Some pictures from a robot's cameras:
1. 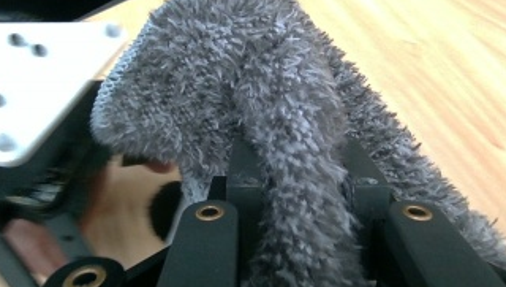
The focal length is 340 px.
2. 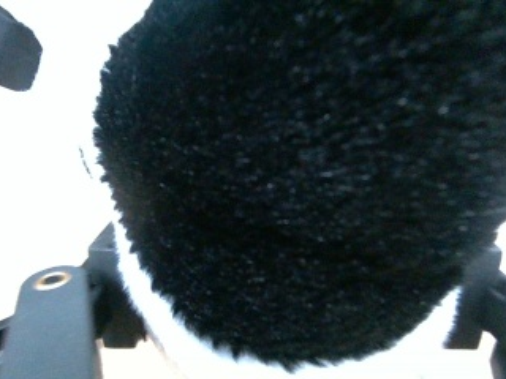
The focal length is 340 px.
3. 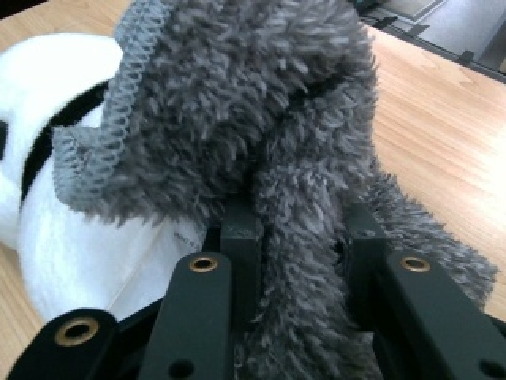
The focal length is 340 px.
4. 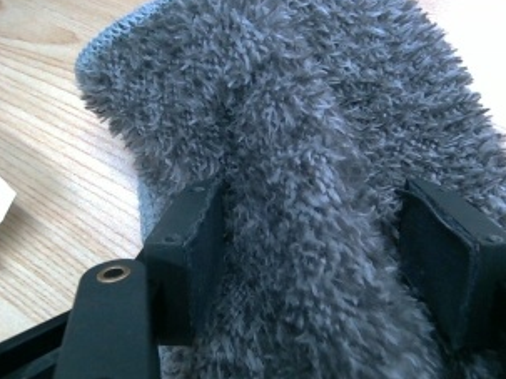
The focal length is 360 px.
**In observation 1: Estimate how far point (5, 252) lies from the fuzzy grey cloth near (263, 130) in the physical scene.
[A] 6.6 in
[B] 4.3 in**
[B]

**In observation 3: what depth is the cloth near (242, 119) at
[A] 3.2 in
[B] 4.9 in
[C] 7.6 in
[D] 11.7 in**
[A]

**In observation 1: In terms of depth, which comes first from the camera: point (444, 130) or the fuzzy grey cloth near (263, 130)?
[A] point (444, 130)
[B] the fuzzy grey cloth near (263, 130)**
[B]

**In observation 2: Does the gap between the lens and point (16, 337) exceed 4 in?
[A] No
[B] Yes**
[A]

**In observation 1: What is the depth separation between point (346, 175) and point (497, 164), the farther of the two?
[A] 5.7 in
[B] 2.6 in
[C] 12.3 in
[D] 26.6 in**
[A]

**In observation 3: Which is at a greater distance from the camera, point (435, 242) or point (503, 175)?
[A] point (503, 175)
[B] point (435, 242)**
[A]

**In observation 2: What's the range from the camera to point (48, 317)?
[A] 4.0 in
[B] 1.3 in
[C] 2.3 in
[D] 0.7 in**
[C]

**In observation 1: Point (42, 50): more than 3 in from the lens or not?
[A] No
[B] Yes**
[B]

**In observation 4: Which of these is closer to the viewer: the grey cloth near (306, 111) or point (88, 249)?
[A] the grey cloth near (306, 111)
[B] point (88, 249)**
[A]

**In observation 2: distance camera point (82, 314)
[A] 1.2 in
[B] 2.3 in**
[B]

